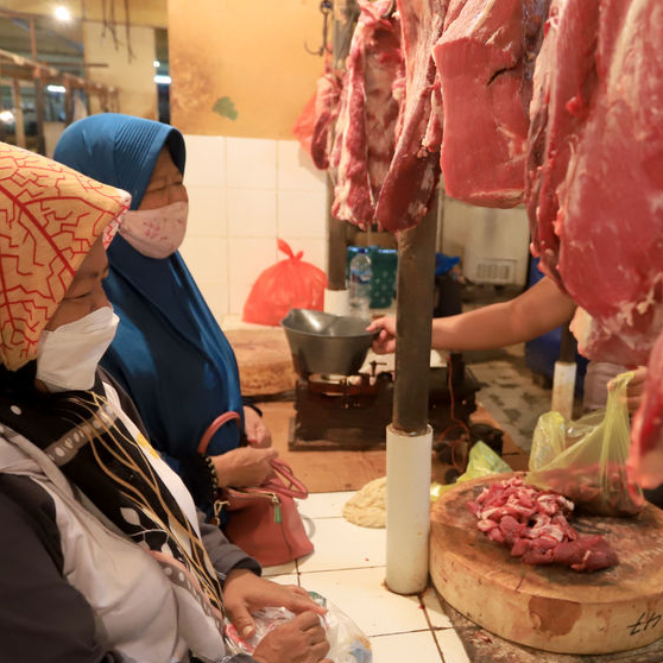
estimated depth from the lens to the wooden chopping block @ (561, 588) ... 3.6 feet
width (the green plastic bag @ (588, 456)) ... 0.6 feet
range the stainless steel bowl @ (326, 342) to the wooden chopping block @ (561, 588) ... 2.7 feet
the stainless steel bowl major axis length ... 0.7 feet
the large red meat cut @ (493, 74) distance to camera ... 2.8 feet
